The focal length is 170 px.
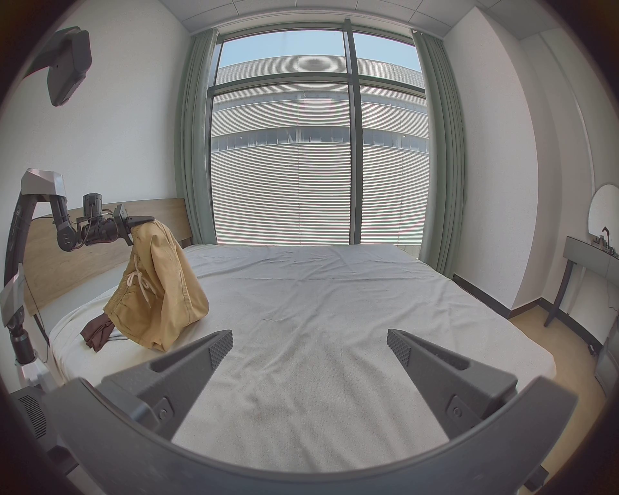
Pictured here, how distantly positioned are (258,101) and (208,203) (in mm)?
1120

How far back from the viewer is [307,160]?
4.677 ft

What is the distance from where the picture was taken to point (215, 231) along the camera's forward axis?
1529 mm

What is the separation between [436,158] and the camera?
45.78 inches

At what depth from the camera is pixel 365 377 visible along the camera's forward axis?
31.1cm

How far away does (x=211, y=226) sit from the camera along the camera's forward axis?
4.786 ft

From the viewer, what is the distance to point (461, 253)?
126.3 centimetres

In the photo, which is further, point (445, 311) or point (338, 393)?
point (445, 311)

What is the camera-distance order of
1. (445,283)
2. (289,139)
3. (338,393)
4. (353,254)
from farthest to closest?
(289,139), (353,254), (445,283), (338,393)

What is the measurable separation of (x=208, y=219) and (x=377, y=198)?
1580 millimetres

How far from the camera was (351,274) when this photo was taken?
87.1cm

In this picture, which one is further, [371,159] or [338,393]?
[371,159]

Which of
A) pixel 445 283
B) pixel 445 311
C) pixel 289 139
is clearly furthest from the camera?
pixel 289 139

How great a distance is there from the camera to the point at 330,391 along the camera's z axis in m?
0.29

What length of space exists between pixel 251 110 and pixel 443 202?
2.02m

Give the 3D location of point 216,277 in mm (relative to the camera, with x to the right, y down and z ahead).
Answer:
(-502, 161, 827)

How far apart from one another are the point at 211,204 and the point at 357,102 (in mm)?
1670

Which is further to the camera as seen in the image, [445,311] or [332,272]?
[332,272]

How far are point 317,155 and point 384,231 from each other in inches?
37.03

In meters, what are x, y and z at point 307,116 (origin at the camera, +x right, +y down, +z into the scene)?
(-0.013, -1.233, 1.316)

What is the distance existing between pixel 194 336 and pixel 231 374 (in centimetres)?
20.7

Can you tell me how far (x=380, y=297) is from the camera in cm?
64.2

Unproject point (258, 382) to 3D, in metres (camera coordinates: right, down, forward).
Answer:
(-0.116, 0.310, 0.312)
